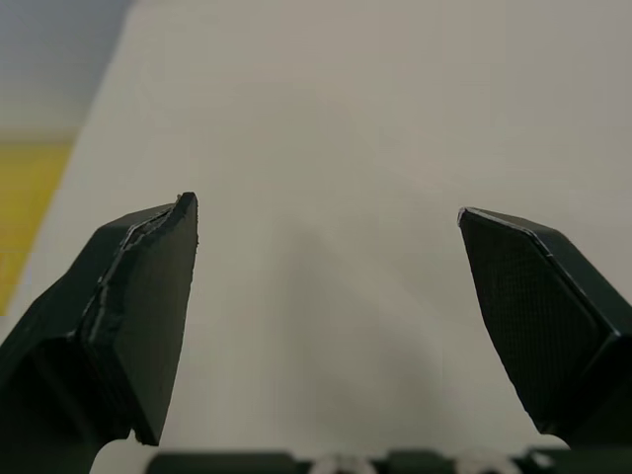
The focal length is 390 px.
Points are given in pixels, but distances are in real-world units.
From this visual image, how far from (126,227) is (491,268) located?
0.07 metres

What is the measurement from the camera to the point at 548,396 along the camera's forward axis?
66 mm

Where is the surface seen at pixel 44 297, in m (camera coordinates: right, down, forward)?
(-0.041, 0.010, 0.058)

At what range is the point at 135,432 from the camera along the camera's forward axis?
65 mm

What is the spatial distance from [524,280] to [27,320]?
0.08 metres

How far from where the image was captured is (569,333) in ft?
0.20

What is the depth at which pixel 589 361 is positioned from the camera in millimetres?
58

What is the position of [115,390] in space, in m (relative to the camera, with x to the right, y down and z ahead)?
(-0.030, 0.024, 0.058)

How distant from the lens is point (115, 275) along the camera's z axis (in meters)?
0.06

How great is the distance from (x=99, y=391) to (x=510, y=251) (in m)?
0.08

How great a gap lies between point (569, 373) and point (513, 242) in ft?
0.08

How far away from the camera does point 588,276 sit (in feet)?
0.20

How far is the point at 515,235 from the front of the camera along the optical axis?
0.245ft

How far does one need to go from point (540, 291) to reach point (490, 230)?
0.02 metres

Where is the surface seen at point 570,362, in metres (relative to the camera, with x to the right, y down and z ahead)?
(0.041, 0.021, 0.061)

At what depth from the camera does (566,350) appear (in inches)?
2.44

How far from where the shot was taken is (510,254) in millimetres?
77
